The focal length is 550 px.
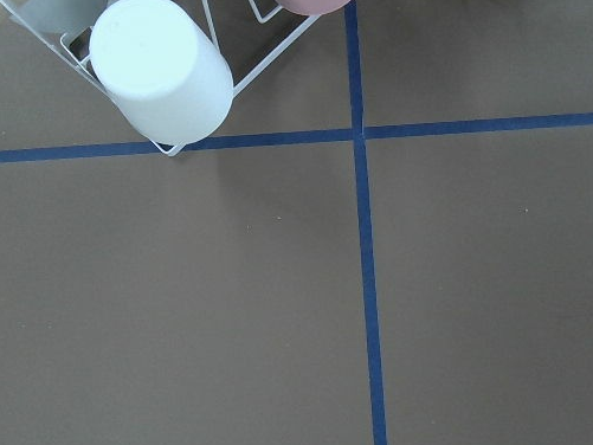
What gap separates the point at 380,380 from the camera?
429 millimetres

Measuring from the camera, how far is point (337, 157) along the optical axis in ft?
1.446

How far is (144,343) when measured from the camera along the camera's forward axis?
434 mm

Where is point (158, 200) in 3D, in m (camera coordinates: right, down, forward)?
(-0.112, -0.018, 0.441)

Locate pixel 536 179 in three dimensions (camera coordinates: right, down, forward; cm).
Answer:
(18.8, -3.4, 43.6)

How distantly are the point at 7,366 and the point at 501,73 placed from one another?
458 mm

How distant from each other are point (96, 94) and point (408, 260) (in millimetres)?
288

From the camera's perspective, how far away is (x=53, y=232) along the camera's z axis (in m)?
0.441

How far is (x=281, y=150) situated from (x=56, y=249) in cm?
19.8

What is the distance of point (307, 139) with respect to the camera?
442 mm

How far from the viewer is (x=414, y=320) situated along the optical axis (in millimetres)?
432

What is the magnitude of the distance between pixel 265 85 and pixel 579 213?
0.267 metres

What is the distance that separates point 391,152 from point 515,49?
130 mm

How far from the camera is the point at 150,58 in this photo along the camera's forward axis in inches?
11.00

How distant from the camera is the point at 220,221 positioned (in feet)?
1.442

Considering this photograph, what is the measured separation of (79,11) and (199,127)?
11.0 cm

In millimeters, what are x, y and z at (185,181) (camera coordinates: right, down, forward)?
(-90, -33, 442)

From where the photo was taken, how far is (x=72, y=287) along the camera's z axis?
1.438 ft
